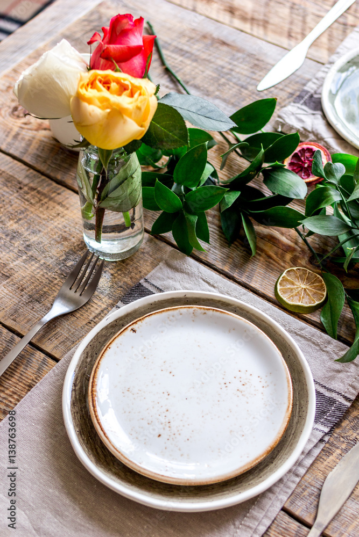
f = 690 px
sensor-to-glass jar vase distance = 60.9 centimetres.
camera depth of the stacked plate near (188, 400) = 57.7 centimetres.
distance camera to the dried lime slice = 67.3 centimetres.
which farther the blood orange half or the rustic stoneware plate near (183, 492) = The blood orange half.
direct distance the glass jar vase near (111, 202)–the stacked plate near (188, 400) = 18.5 centimetres.
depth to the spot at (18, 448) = 57.3 centimetres.
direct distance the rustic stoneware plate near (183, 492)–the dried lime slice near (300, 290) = 23.4 centimetres.
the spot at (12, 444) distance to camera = 57.4 centimetres.
